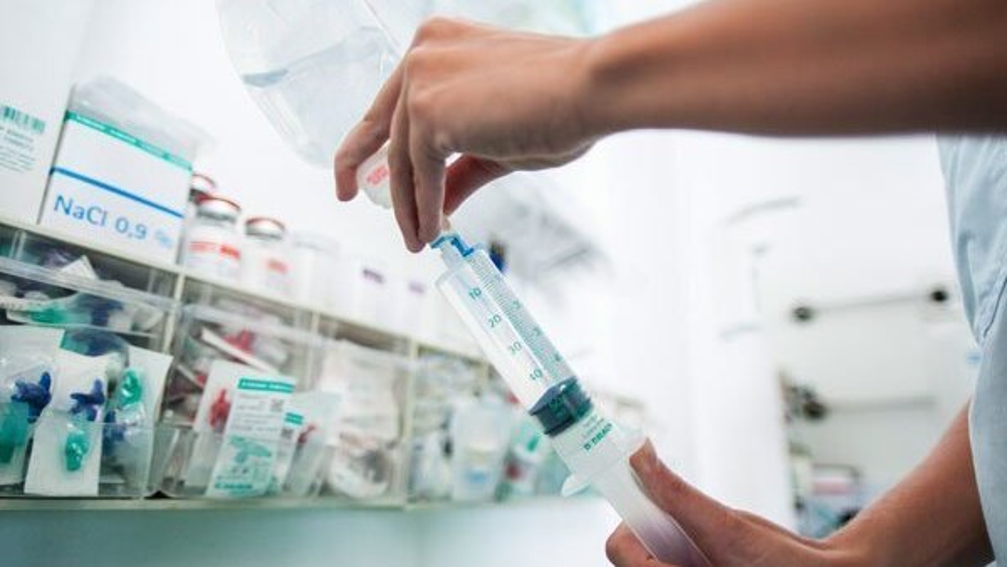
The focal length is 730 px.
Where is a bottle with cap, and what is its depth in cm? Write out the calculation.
Position in the image: (213, 239)
Endpoints: (213, 275), (215, 195)
Apparent size = √((215 - 213)² + (275 - 195)²) = 80 px
True size ≈ 6.7 cm
Depth = focal length × true size / apparent size = 730 × 6.7 / 80 = 61.1 cm
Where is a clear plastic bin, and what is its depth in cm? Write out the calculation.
Position in the image: (222, 472)
Endpoints: (153, 462), (323, 470)
Apparent size = √((323 - 153)² + (470 - 462)²) = 170 px
True size ≈ 13.0 cm
Depth = focal length × true size / apparent size = 730 × 13.0 / 170 = 55.8 cm
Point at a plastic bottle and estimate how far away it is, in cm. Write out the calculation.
Position in the image: (266, 255)
Endpoints: (260, 217), (271, 292)
Apparent size = √((271 - 260)² + (292 - 217)²) = 76 px
True size ≈ 6.8 cm
Depth = focal length × true size / apparent size = 730 × 6.8 / 76 = 65.3 cm
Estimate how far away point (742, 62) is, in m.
0.302
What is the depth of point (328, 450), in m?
0.643
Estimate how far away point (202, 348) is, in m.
0.584
